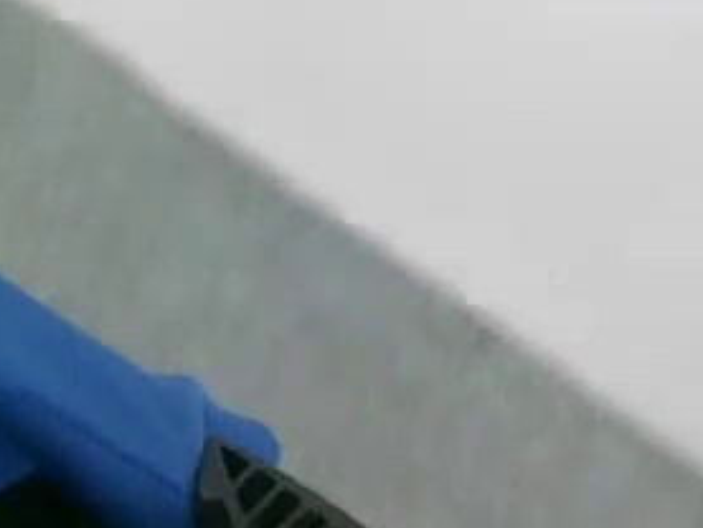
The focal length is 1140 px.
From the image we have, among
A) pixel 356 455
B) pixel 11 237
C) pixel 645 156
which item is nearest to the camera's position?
pixel 11 237

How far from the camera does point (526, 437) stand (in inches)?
19.94

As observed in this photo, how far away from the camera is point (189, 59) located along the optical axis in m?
0.456

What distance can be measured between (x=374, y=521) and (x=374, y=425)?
38 mm

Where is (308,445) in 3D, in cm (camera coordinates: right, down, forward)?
(-1.6, 6.5, 41.5)

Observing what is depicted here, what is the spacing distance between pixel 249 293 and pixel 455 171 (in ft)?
0.424

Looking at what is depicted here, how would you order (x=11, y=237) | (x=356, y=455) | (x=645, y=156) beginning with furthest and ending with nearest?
(x=645, y=156)
(x=356, y=455)
(x=11, y=237)

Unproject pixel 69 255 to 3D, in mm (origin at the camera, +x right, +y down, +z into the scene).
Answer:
(-94, -3, 375)

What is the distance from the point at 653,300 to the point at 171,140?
0.841 feet

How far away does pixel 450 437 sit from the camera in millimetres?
471

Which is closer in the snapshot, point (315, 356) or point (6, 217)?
point (6, 217)

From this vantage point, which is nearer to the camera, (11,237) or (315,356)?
(11,237)

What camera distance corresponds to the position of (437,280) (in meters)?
0.509

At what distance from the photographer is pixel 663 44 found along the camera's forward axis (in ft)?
1.472

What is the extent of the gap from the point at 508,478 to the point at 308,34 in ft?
0.660

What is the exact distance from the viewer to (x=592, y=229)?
1.733 ft

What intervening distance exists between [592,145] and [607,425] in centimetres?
14.1

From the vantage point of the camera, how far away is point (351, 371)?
446 millimetres

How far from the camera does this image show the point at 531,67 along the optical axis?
46.1cm

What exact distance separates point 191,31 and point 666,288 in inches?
10.12

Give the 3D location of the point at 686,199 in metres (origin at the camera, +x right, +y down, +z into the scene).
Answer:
(0.144, -0.028, 0.512)

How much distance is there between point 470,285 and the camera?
20.49 inches

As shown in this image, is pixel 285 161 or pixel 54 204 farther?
pixel 285 161
